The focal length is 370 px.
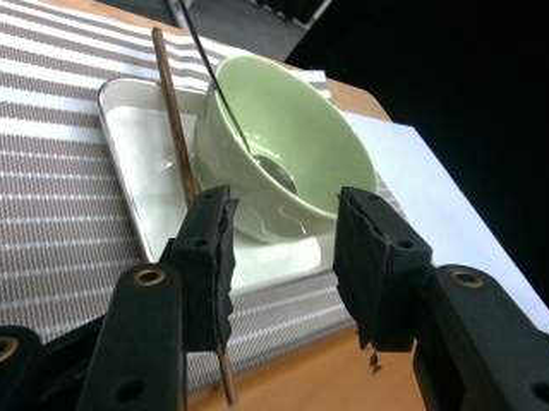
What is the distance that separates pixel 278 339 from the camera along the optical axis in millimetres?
207

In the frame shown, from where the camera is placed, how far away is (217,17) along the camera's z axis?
6.097 ft

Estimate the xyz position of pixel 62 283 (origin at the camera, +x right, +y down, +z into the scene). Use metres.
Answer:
(-0.091, 0.033, 0.153)

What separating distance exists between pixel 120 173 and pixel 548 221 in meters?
1.180

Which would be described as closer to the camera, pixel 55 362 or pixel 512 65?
pixel 55 362

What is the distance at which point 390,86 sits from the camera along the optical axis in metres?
1.384

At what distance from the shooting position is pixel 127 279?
0.226ft

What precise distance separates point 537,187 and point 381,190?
90.3 centimetres

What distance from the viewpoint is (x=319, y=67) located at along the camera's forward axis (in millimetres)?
1509

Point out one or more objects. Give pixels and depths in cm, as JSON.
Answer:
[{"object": "chopstick", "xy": [174, 129], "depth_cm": 22.2}, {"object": "green bowl", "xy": [277, 142], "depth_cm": 27.5}]

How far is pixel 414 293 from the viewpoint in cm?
7.7

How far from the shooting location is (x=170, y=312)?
6.1 centimetres

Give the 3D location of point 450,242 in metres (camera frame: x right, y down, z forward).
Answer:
(0.201, 0.042, 0.441)

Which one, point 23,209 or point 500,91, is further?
point 500,91

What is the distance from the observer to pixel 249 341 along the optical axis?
0.638 ft

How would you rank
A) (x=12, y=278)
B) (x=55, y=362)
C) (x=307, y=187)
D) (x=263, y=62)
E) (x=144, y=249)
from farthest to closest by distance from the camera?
(x=307, y=187)
(x=263, y=62)
(x=144, y=249)
(x=12, y=278)
(x=55, y=362)

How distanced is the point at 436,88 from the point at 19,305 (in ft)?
4.546
